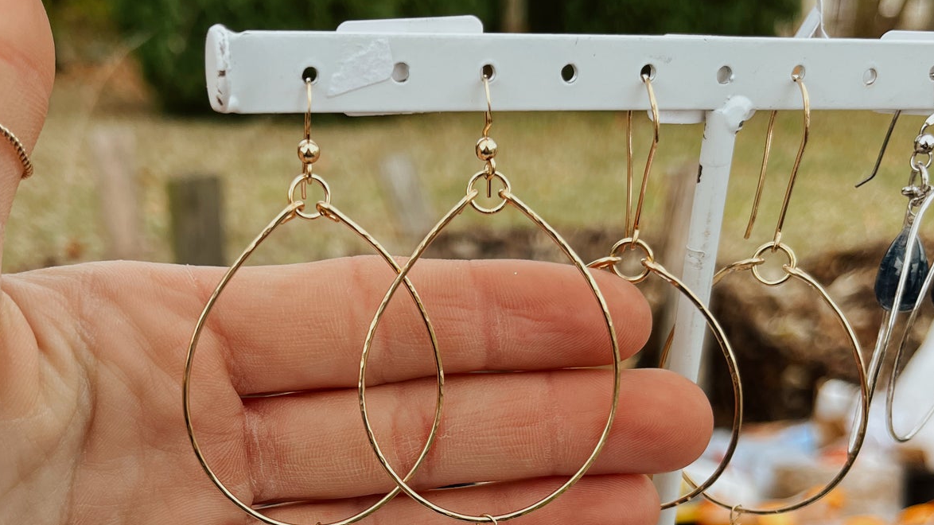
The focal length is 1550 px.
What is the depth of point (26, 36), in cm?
18.6
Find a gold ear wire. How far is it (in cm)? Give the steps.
Position in the image: (792, 171)
Edge pixels: (751, 236), (801, 71)
Size in pixels = √((801 - 751)² + (236 - 71)²) = 172 px
Real size ≈ 2.1 cm
Distance from the camera = focal length · real size / size in pixels = 1550 · 2.1 / 172 = 18.9 cm
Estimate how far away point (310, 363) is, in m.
0.217
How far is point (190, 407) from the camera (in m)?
0.215
